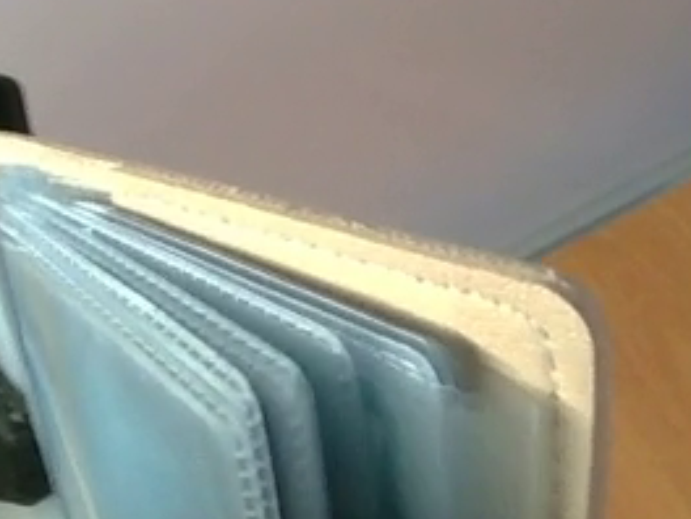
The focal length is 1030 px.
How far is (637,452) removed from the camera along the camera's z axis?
1.984 ft

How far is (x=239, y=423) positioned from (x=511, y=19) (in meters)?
0.64

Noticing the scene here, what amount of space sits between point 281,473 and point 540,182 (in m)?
0.71

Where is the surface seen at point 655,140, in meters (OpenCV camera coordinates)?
(0.218, -0.086, 0.786)

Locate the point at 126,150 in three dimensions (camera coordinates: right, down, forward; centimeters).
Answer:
(-14.6, -7.3, 67.7)

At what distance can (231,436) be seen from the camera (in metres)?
0.09

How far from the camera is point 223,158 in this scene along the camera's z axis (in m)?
0.70

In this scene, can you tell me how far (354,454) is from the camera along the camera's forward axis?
92 mm

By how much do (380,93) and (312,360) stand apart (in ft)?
2.05

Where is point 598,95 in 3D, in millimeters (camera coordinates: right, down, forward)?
(171, -113, 750)

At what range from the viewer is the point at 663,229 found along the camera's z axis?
709mm

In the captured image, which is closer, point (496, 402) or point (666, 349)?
point (496, 402)

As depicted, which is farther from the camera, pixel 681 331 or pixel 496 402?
pixel 681 331

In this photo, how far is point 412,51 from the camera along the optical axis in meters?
0.69

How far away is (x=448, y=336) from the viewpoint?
0.282 feet

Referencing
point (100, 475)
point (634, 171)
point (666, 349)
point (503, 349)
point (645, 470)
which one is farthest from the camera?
point (634, 171)

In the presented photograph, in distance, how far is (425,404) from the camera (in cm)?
8.4

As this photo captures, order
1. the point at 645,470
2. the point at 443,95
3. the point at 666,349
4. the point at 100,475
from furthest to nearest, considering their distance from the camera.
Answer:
the point at 443,95 > the point at 666,349 > the point at 645,470 > the point at 100,475

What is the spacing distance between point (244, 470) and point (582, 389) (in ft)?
0.09

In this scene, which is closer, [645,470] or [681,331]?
[645,470]

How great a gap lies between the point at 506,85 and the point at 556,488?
0.66 meters

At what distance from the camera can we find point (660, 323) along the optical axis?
65.8 centimetres

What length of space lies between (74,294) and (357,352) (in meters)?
0.04
